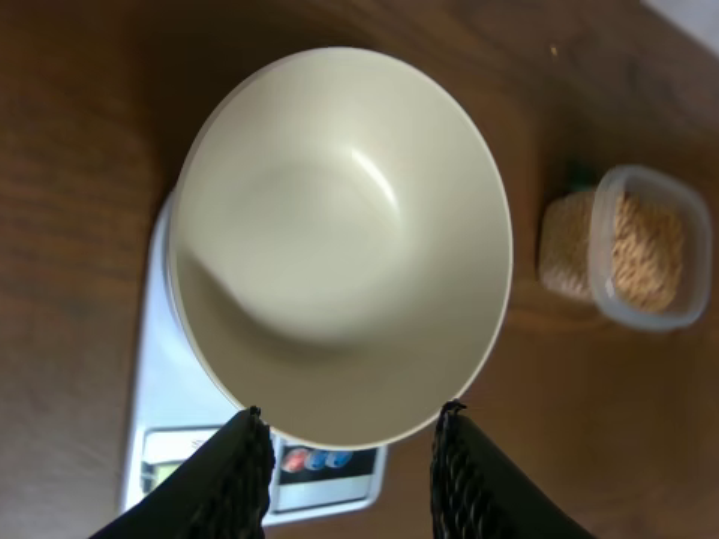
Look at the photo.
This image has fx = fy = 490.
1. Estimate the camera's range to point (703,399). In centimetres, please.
Around 58.1 centimetres.
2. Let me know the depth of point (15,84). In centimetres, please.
Roughly 22.6 centimetres.
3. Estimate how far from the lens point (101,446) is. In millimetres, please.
243 millimetres from the camera.
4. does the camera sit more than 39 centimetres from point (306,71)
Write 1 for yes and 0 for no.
0
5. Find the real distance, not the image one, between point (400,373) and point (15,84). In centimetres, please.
Best guess: 23.1 centimetres.
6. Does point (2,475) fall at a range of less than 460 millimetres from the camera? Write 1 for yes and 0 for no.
1
